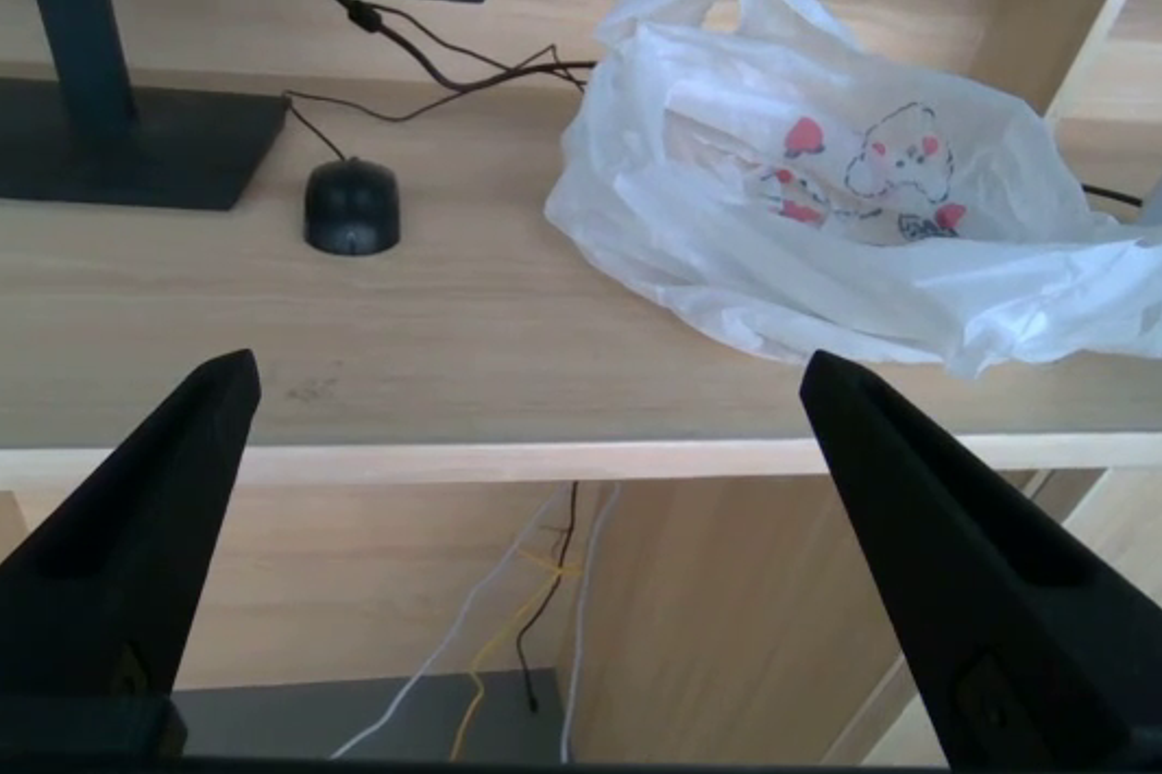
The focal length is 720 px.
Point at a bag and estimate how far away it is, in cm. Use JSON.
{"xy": [833, 182], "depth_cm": 47.5}
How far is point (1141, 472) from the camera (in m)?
0.313
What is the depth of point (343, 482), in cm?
25.6
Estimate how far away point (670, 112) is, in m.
0.511
